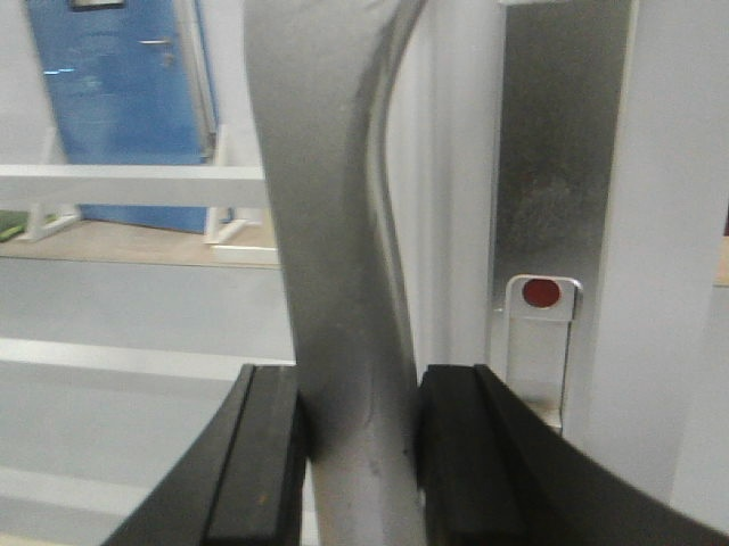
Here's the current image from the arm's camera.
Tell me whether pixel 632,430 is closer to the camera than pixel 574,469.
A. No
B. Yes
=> A
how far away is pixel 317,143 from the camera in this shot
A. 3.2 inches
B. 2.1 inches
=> A
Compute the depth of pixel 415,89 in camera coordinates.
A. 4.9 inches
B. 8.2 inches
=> B
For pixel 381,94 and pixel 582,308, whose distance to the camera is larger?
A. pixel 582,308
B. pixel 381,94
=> A
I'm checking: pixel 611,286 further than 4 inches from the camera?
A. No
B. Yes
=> B
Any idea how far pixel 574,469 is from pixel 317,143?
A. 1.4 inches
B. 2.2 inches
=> B
